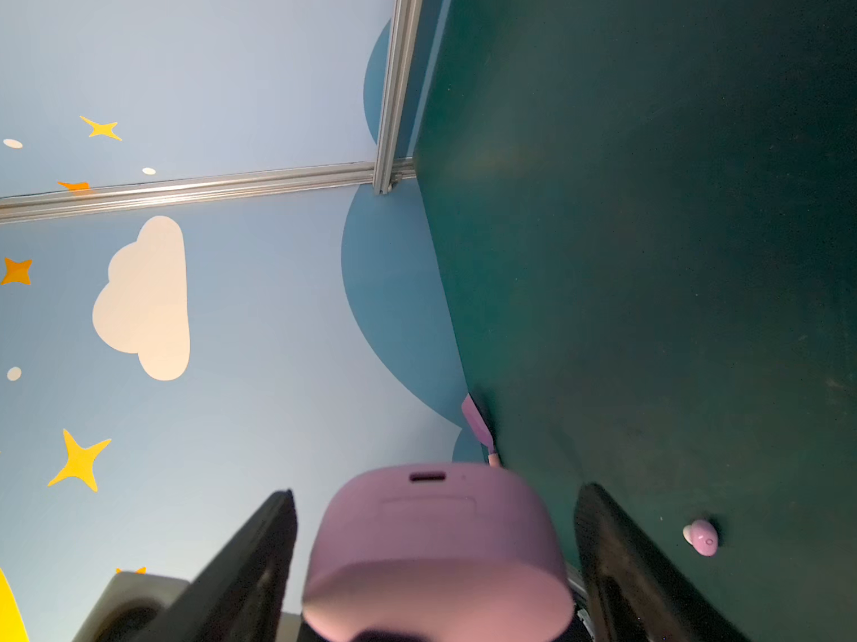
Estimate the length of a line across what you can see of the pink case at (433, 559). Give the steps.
Actual size ≈ 5.0 cm
Endpoints: (310, 559), (562, 559)
Size in the image = 562 - 310 = 252 px
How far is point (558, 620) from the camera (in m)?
0.075
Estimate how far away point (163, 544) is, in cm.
63.0
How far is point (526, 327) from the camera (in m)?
0.480
